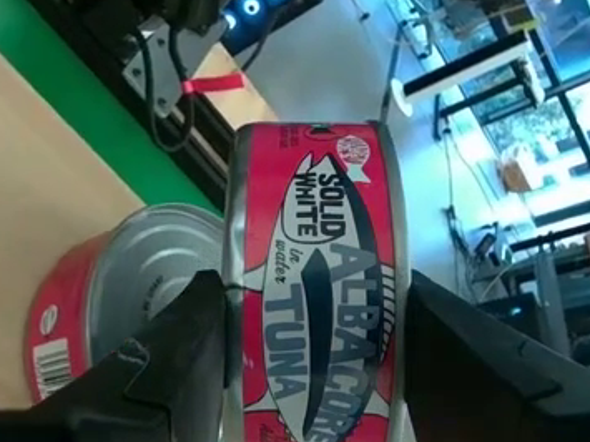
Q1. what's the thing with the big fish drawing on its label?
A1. it's a can of solid white albacore tuna in water.

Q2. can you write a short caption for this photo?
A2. a robot's wrist camera looks down at cans with red labels in a bright workspace.

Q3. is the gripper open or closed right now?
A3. it's closed around a can, with a dark finger on each side.

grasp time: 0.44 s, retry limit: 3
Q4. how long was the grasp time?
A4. 0.44 s

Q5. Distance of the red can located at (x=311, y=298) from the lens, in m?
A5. 0.10 m

